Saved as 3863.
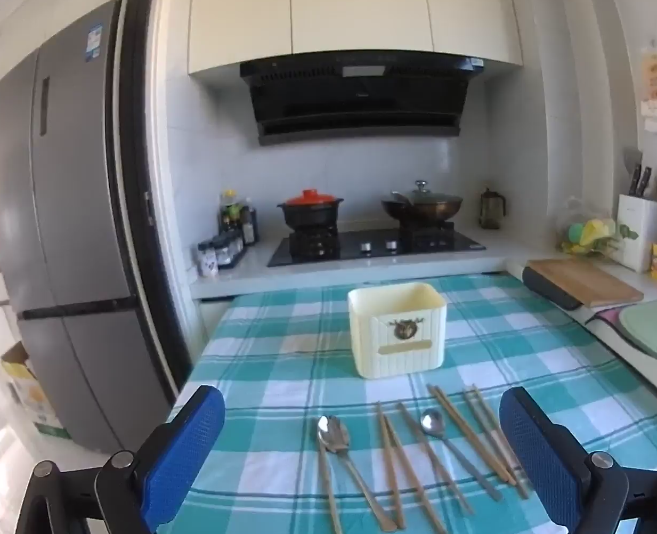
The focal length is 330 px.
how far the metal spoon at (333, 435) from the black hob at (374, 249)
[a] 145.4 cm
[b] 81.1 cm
[b] 81.1 cm
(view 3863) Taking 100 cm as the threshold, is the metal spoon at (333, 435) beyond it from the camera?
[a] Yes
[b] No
[b] No
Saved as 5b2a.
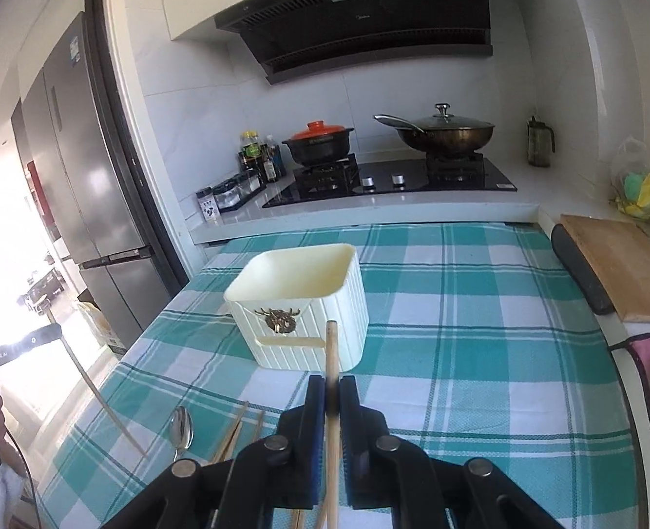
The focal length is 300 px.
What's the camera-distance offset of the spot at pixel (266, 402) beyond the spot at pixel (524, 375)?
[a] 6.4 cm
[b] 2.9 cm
[a] 6.4 cm
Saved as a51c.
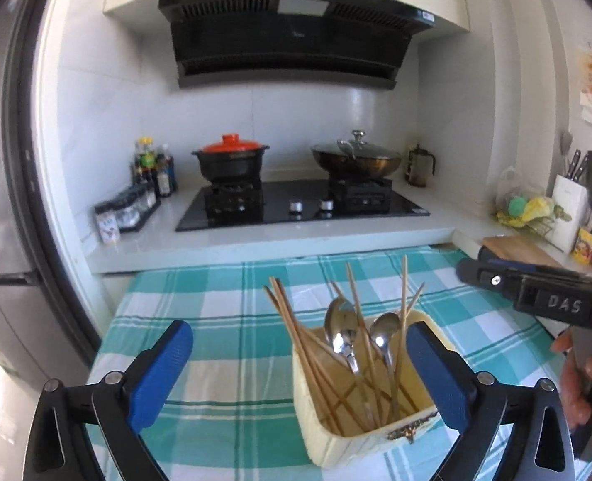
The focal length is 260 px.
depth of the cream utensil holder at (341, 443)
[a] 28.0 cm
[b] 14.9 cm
[b] 14.9 cm
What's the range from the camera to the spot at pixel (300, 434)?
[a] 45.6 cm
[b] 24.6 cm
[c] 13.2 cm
[b] 24.6 cm
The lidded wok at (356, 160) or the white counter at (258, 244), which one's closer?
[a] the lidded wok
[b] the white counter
[b] the white counter
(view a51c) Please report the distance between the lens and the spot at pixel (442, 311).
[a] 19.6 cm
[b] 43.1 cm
[b] 43.1 cm
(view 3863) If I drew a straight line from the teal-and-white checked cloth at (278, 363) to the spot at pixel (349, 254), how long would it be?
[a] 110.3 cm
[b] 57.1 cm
[b] 57.1 cm
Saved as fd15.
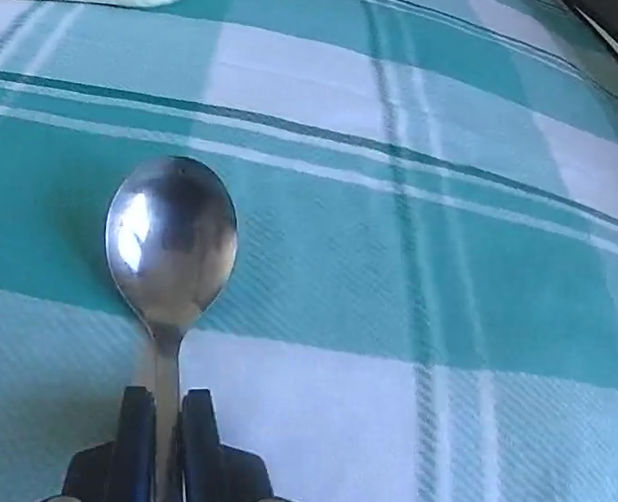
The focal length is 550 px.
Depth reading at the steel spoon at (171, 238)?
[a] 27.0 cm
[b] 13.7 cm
[b] 13.7 cm
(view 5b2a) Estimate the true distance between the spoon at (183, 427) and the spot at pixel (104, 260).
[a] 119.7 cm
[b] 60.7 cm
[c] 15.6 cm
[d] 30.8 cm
[a] 119.7 cm
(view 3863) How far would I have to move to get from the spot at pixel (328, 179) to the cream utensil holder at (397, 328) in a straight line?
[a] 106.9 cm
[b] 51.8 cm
[a] 106.9 cm
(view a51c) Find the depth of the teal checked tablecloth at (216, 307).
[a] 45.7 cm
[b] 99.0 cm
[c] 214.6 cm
[a] 45.7 cm
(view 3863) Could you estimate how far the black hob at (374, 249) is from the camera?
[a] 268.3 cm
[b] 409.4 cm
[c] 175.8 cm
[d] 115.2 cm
[d] 115.2 cm
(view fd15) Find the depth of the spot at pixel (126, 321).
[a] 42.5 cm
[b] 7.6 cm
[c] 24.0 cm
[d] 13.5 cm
[d] 13.5 cm
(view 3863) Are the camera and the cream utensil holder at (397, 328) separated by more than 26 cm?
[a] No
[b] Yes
[b] Yes
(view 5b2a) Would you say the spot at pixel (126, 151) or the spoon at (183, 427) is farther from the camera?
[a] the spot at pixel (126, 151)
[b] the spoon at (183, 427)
[a] the spot at pixel (126, 151)
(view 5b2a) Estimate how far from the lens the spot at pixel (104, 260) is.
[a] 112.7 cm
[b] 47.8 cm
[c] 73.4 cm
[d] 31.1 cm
[a] 112.7 cm
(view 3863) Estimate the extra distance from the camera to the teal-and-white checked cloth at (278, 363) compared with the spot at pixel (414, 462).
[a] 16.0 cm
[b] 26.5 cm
[b] 26.5 cm
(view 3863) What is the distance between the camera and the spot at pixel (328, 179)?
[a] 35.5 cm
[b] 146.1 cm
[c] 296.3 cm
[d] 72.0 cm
[b] 146.1 cm
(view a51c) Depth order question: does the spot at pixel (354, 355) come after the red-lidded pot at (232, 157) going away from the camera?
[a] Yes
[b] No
[b] No
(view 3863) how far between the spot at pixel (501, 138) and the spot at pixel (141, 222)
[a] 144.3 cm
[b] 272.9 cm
[a] 144.3 cm
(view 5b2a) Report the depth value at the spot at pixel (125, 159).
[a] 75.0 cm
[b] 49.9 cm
[a] 75.0 cm
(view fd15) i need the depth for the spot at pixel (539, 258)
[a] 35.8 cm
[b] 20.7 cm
[b] 20.7 cm
